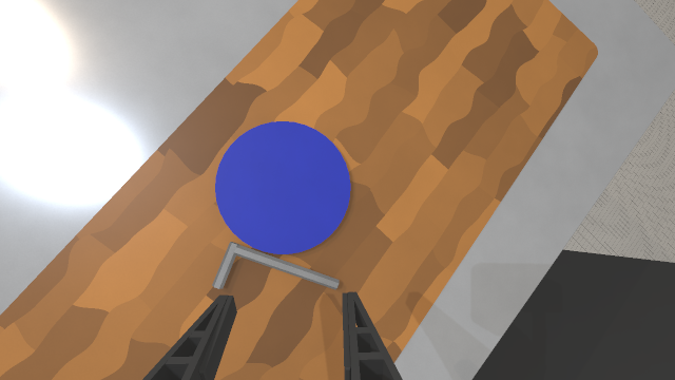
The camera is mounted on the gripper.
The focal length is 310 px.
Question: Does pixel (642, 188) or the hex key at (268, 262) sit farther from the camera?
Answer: Pixel (642, 188).

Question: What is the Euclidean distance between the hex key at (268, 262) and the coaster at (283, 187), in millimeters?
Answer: Approximately 48 millimeters.

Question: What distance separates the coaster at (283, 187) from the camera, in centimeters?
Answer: Approximately 20.3 centimeters.

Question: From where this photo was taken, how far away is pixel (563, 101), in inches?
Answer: Approximately 10.0 inches.

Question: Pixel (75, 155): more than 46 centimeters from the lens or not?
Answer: No.

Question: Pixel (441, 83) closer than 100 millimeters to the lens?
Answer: No.

